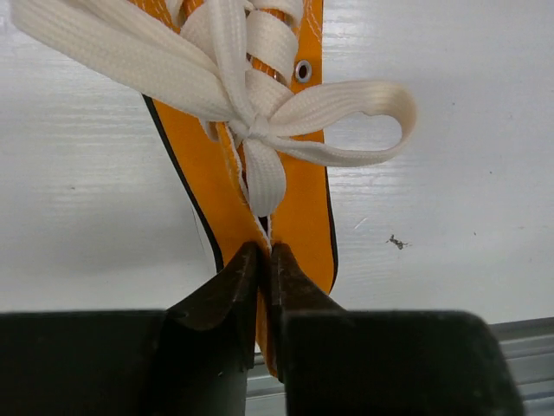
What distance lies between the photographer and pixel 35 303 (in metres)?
0.177

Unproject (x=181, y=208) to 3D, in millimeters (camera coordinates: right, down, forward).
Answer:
(-50, -2, 172)

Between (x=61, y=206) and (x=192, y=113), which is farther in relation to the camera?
(x=61, y=206)

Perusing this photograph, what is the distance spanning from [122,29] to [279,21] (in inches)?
2.02

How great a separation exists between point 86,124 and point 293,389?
160 millimetres

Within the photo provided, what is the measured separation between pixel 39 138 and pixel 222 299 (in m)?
0.126

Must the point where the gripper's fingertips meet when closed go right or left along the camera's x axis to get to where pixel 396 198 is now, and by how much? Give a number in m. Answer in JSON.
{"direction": "right", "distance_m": 0.071}

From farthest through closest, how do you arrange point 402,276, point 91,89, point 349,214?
point 402,276, point 349,214, point 91,89

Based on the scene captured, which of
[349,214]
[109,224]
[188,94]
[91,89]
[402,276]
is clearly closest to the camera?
[188,94]

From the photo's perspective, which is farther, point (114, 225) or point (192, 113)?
point (114, 225)

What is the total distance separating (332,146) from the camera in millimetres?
174

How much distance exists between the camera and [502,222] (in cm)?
20.8

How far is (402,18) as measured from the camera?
0.157 metres

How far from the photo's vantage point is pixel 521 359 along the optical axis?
0.254 metres

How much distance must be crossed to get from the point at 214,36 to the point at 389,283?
0.169 m

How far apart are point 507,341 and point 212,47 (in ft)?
0.909

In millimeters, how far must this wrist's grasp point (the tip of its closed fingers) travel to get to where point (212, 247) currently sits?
33

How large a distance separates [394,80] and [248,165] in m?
0.095

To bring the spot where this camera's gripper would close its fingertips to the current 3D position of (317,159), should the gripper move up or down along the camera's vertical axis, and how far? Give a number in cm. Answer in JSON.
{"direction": "up", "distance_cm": 3.8}

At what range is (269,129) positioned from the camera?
0.393 feet

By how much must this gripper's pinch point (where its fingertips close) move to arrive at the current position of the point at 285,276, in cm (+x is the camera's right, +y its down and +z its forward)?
(0.8, 0.3, -4.7)

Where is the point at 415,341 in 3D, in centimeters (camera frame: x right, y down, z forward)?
(1.3, 1.2, 3.2)

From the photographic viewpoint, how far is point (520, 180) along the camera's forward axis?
0.199 m

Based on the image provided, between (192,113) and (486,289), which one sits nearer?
(192,113)

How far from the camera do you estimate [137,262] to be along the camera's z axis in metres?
0.178

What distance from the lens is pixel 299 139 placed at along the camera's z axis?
134 millimetres

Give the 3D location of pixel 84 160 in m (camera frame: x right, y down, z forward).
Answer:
(-0.091, -0.024, 0.156)
